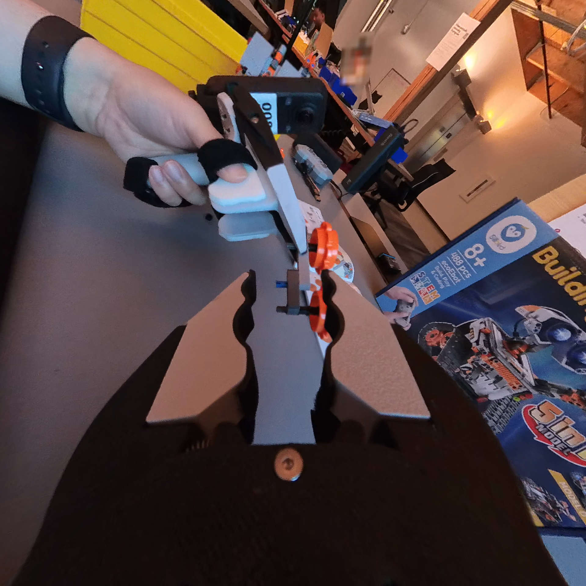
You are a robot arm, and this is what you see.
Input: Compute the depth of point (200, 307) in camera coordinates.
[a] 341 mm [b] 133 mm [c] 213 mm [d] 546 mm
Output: [c]
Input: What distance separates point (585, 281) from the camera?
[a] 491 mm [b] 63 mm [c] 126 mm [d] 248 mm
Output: [d]
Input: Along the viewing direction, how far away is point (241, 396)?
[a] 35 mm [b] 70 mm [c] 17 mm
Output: [b]
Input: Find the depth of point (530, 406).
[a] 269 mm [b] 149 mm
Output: [a]
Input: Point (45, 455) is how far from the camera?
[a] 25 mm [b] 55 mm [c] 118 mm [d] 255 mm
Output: [c]
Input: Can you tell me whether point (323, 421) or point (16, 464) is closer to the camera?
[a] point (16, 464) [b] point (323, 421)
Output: [a]
